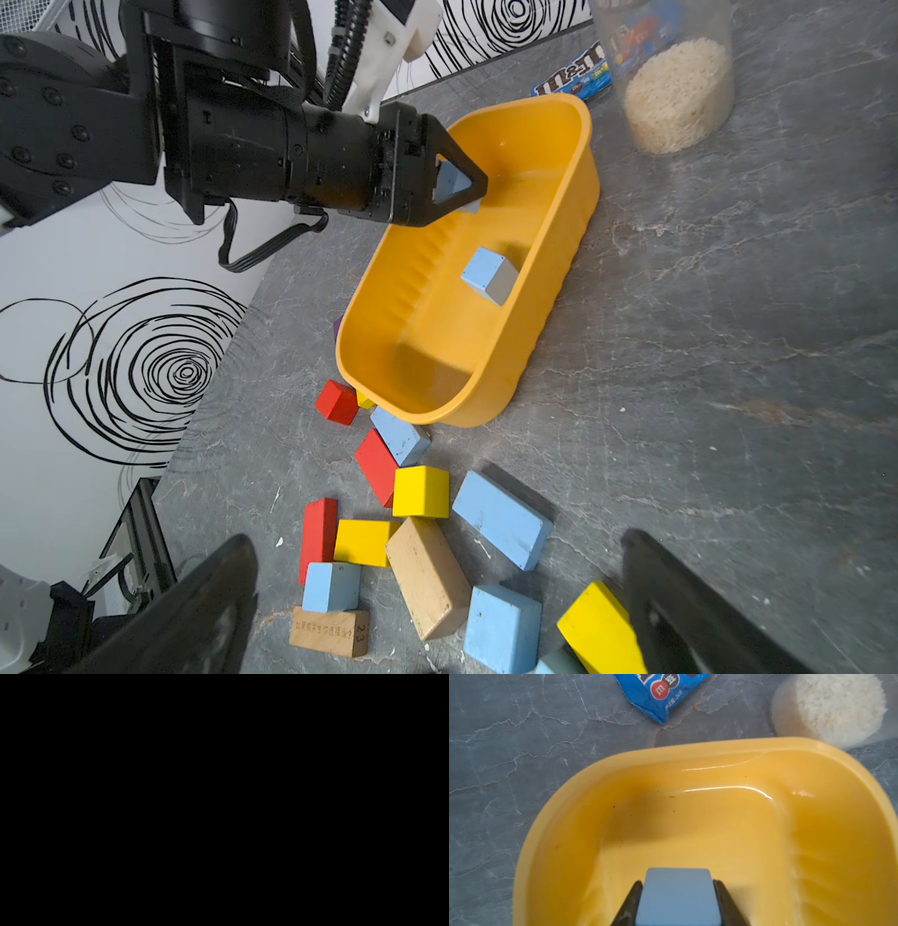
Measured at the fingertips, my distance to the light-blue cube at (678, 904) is 2.2 cm.
